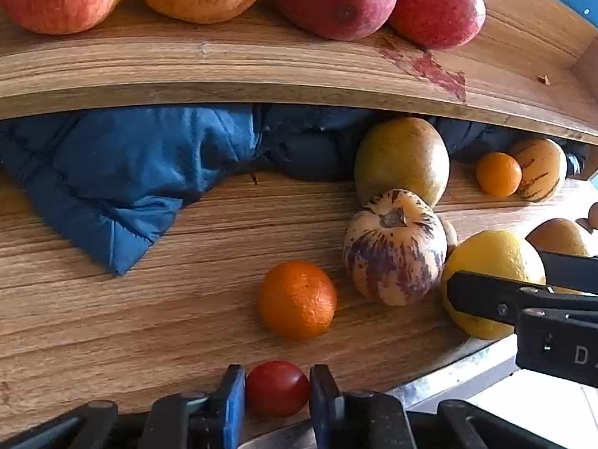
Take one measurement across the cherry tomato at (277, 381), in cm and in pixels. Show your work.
True size ≈ 2.2 cm
Edges: (277, 360), (277, 418)
Size in pixels = 418 - 360 = 58 px
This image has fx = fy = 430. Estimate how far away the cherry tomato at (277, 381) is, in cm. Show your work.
Distance = focal length * true size / size in pixels = 430 * 2.2 / 58 = 16.3 cm
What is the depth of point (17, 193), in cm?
17.7
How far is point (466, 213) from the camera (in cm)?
26.6
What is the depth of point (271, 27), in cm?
18.9
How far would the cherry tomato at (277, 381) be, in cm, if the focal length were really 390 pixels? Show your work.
Distance = focal length * true size / size in pixels = 390 * 2.2 / 58 = 14.8 cm
